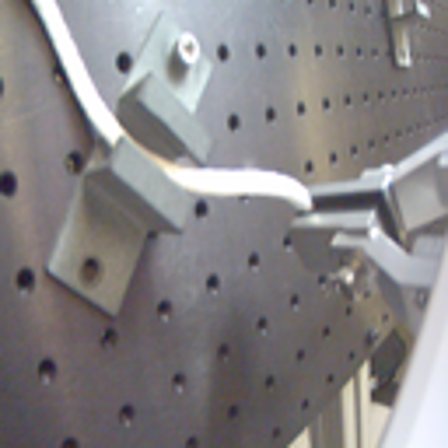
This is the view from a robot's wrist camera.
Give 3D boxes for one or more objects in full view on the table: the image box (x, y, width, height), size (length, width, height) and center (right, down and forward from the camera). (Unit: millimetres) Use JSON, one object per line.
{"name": "gray bracket", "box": [49, 140, 140, 175], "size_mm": [37, 31, 29], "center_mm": [-36, 3, 118]}
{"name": "gray bracket", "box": [119, 14, 95, 150], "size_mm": [43, 29, 29], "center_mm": [-17, -40, 133]}

